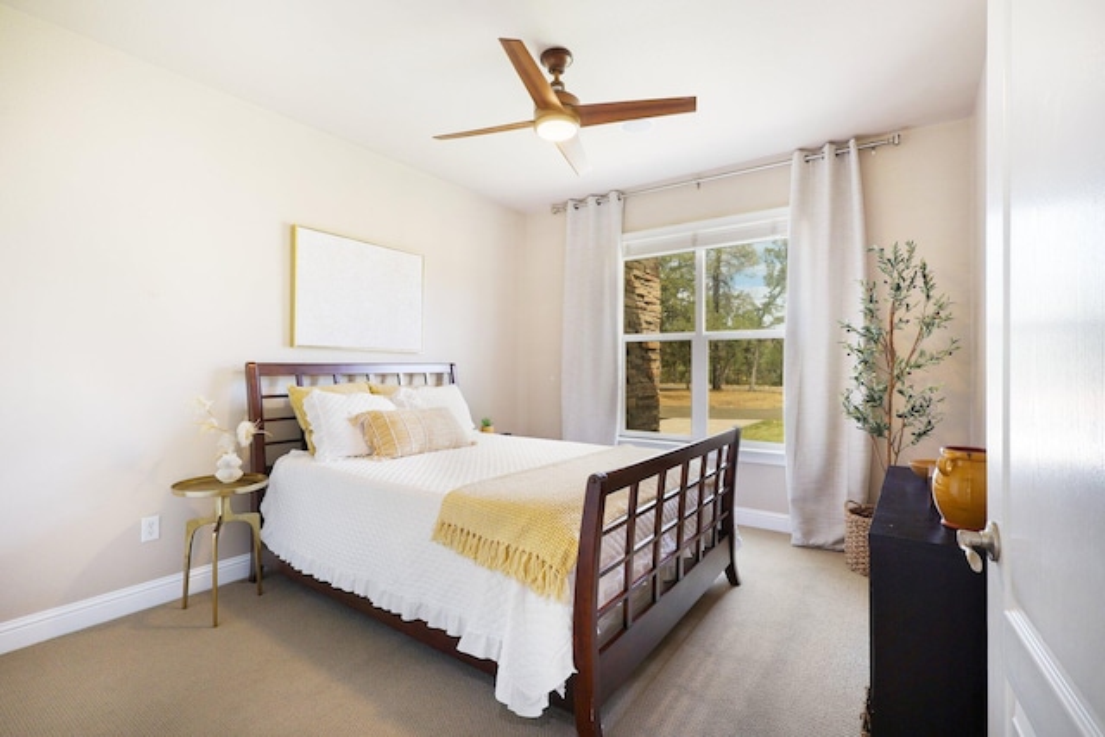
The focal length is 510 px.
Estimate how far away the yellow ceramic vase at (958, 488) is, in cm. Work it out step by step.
Opposite edges: (959, 446), (958, 530)
Real size ≈ 21.4 cm
Size in the image = sqrt((959 - 958)^2 + (530 - 446)^2) = 84 px
Distance = focal length * real size / size in the image = 510 * 21.4 / 84 = 129.9 cm
